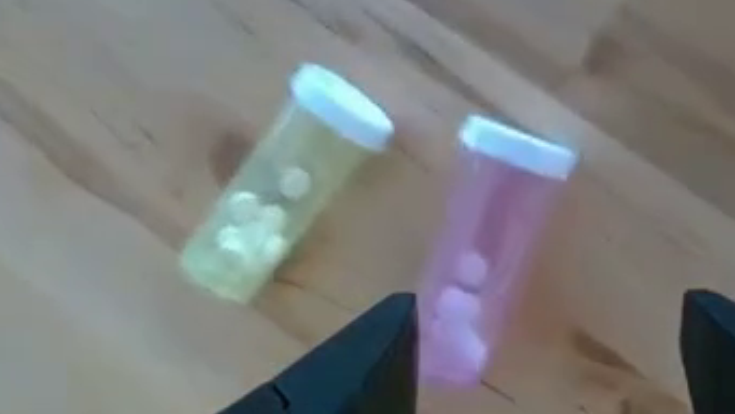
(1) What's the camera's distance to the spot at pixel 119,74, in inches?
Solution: ~8.7 inches
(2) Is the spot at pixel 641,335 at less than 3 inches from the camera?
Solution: No
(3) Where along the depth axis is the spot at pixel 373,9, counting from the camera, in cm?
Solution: ~19.1 centimeters
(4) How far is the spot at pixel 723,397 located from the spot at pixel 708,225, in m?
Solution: ~0.088 meters
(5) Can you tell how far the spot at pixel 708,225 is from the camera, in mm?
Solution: ~161 millimeters
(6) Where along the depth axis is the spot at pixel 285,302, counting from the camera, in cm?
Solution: ~20.3 centimeters
